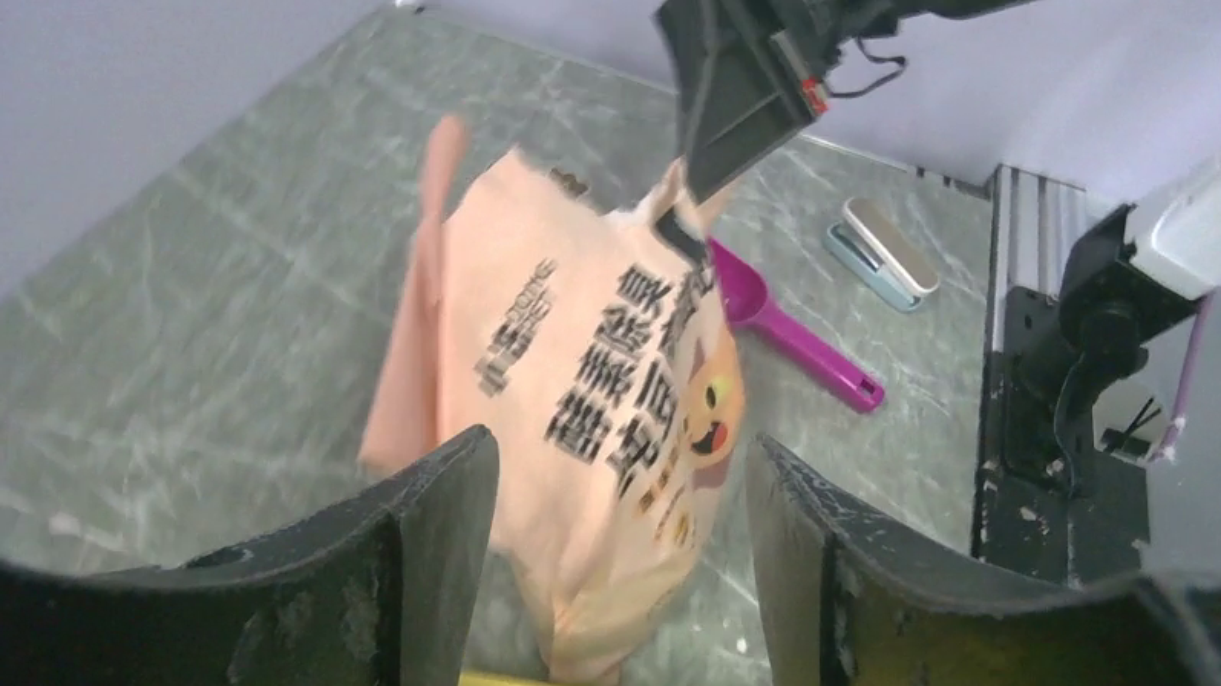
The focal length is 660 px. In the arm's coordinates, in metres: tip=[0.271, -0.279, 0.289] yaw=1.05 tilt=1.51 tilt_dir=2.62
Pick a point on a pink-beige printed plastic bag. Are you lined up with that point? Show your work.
Pink-beige printed plastic bag: at (561, 345)
Where the gripper would land if lowered straight down: (591, 670)
Error right in the image ≈ -0.020 m
Error up in the image ≈ 0.084 m
Image right, in the arm's axes = (cos(yaw), sin(yaw)) = (cos(1.05), sin(1.05)) = (0.498, 0.867)
Image up, in the arm's axes = (-sin(yaw), cos(yaw)) = (-0.867, 0.498)
Move = error right * image right + error up * image up = -0.020 * (0.498, 0.867) + 0.084 * (-0.867, 0.498) = (-0.083, 0.024) m
Goal = tip + move = (0.271, -0.279) + (-0.083, 0.024) = (0.188, -0.255) m
Distance to move = sqrt((-0.083)^2 + 0.024^2) = 0.086 m
Lined up (within 0.02 m)? 0.086 >= 0.02, so no
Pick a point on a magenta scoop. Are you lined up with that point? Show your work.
Magenta scoop: at (756, 314)
Where the gripper would land if lowered straight down: (591, 670)
Error right in the image ≈ 0.109 m
Error up in the image ≈ 0.250 m
Image right, in the arm's axes = (cos(yaw), sin(yaw)) = (cos(1.05), sin(1.05)) = (0.498, 0.867)
Image up, in the arm's axes = (-sin(yaw), cos(yaw)) = (-0.867, 0.498)
Move = error right * image right + error up * image up = 0.109 * (0.498, 0.867) + 0.250 * (-0.867, 0.498) = (-0.162, 0.219) m
Goal = tip + move = (0.271, -0.279) + (-0.162, 0.219) = (0.109, -0.060) m
Distance to move = sqrt((-0.162)^2 + 0.219^2) = 0.272 m
Lined up (within 0.02 m)? 0.272 >= 0.02, so no
